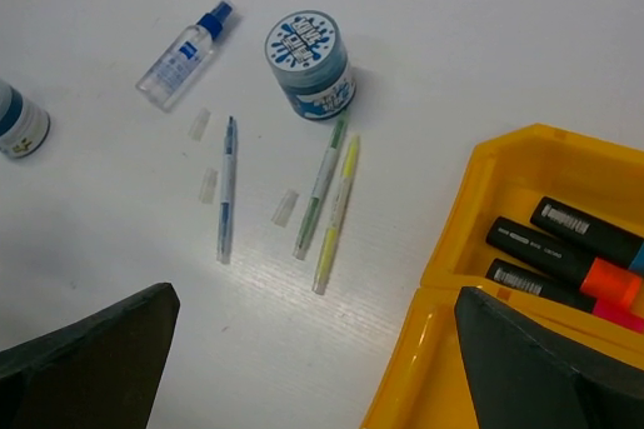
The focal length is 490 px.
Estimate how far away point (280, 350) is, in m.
0.39
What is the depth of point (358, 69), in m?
0.46
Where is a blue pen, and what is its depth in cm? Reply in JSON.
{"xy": [230, 143], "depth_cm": 45.9}
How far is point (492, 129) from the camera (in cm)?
40.8
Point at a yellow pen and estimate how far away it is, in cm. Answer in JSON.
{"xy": [348, 171], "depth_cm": 41.9}
